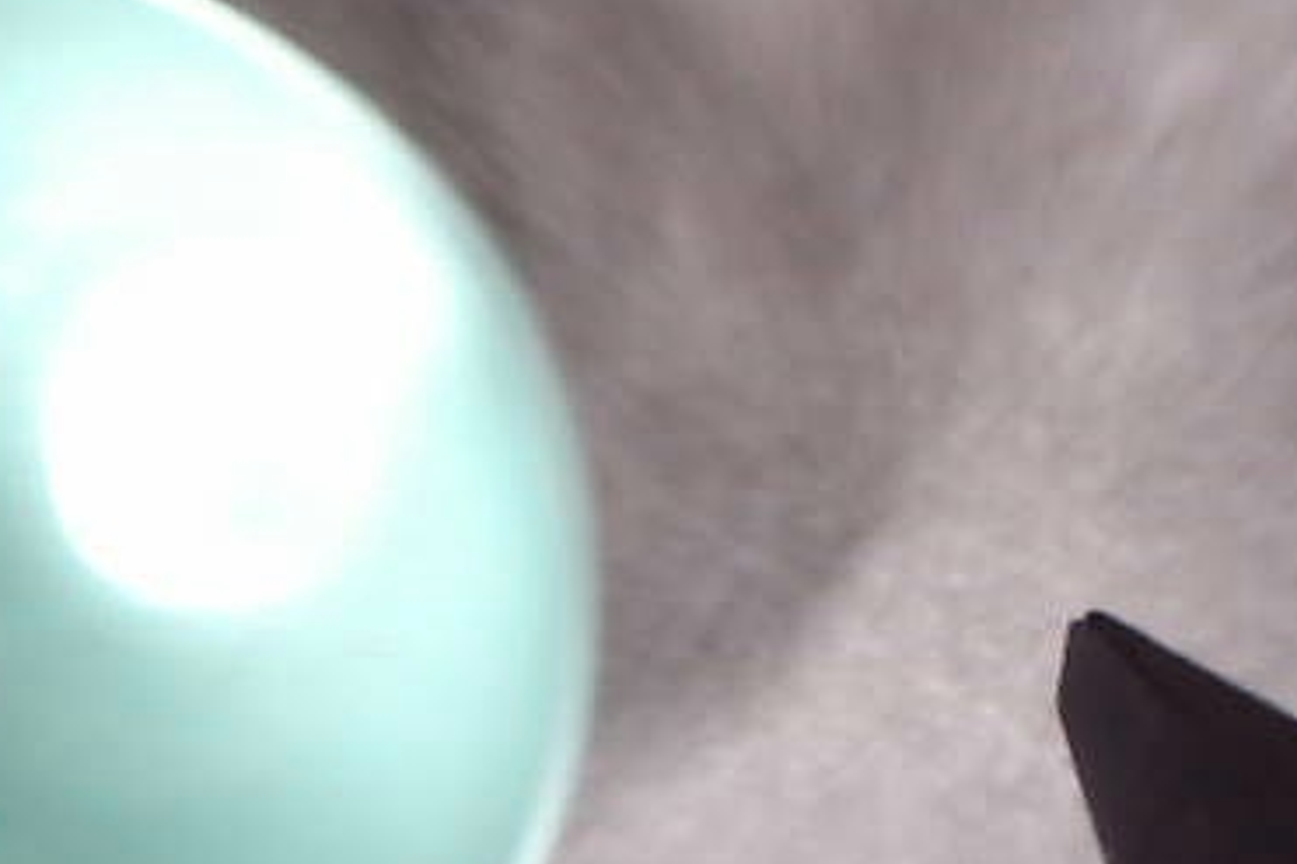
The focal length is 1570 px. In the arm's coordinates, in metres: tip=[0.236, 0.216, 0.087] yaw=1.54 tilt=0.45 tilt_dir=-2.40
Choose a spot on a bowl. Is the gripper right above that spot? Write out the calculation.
Bowl: at (40, 536)
Where the gripper would land: (662, 514)
Offset right in the image ~ -0.078 m
Offset up in the image ~ -0.007 m
Image right, in the arm's axes = (cos(yaw), sin(yaw)) = (cos(1.54), sin(1.54)) = (0.031, 1.000)
Image up, in the arm's axes = (-sin(yaw), cos(yaw)) = (-1.000, 0.031)
Move = offset right * image right + offset up * image up = -0.078 * (0.031, 1.000) + (-0.007) * (-1.000, 0.031) = (0.005, -0.078) m
New position = tip + move = (0.236, 0.216) + (0.005, -0.078) = (0.241, 0.138) m
Distance to move = sqrt(0.005**2 + (-0.078)**2) = 0.078 m
Lined up (within 0.02 m)? 0.078 >= 0.02, so no
